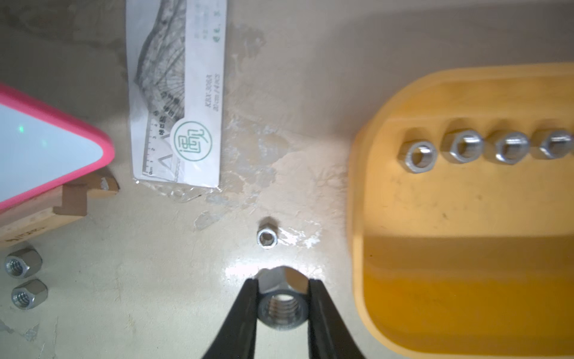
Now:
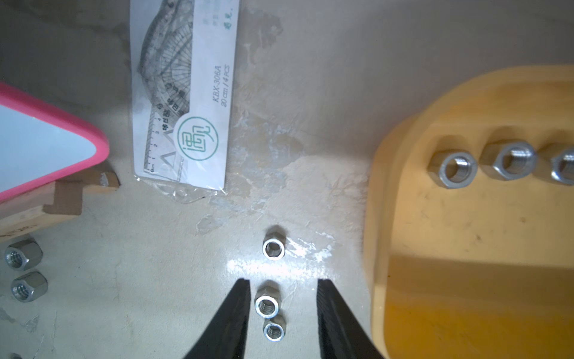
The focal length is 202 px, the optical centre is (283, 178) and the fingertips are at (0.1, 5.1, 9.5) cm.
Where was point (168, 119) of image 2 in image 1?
[164, 125]
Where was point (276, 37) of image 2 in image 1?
[260, 48]
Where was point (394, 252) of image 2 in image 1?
[374, 233]
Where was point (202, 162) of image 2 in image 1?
[197, 163]
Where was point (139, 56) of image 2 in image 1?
[135, 68]
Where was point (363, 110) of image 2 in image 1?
[339, 109]
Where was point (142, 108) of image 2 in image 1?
[139, 115]
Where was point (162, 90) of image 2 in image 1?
[158, 98]
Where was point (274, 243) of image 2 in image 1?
[267, 233]
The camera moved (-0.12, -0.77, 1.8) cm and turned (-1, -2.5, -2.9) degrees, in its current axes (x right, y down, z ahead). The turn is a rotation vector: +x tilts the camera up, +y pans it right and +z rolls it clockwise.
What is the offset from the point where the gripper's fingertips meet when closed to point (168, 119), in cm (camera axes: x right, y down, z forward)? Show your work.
In image 1: (164, 125)
Lens distortion: small
With the camera's turn undone = (164, 125) rotated by (1, 2.5, 2.9) degrees = (178, 117)
Disparity in x = 178 − 168 = 10 px
Pixels from centre = 178 − 283 = -105 px
Depth = (focal length × move right − pixels from centre × move ahead) / disparity = (202 × (-0.12) − (-105) × 1.8) / 10 = (-24.24 − (-189)) / 10 = 164.76 / 10 = 16.5 cm
Right of the camera ≈ -9.4 cm
Down from the camera ≈ -4.5 cm
Offset = (right, down, depth) − fingertips = (-9.4, -4.5, 16.5) − (0.1, 5.1, 9.5) = (-9.5, -9.6, 7.0) cm
Would the fingertips close on that exact spot? no
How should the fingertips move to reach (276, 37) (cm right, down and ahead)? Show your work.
In image 1: (260, 48)
Lens distortion: small
With the camera's turn undone = (260, 48) rotated by (1, 2.5, 2.9) degrees = (275, 43)
Disparity in y = 43 − 37 = 6 px, too small to triangulate
Depth by eye ≈ 14.8 cm
Right of the camera ≈ -0.5 cm
Down from the camera ≈ -9.6 cm
Offset = (right, down, depth) − fingertips = (-0.5, -9.6, 14.8) − (0.1, 5.1, 9.5) = (-0.6, -14.7, 5.3) cm
Would the fingertips close on that exact spot? no
